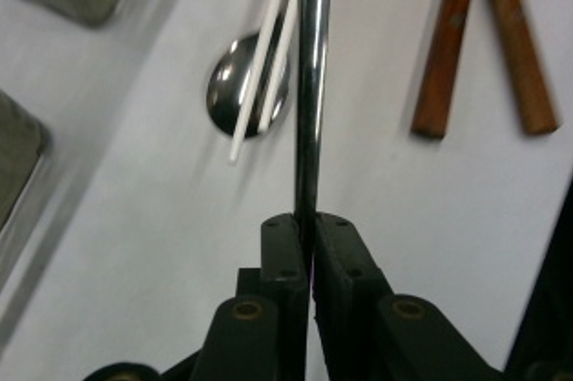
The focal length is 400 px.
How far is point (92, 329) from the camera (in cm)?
17.7
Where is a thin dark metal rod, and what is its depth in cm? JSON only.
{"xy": [312, 33], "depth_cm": 7.7}
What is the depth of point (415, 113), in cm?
19.4
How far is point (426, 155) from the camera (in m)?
0.20
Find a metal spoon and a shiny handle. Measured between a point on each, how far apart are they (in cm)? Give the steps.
Metal spoon: pixel (230, 77), depth ≈ 19.3 cm
Shiny handle: pixel (435, 99), depth ≈ 19.1 cm
Gap in the image plane ≈ 10.0 cm
Depth gap = 19.3 − 19.1 = 0.2 cm
Distance = √(gap in the image plane² + depth gap²) = √(10.0² + 0.2²) = 10.0 cm
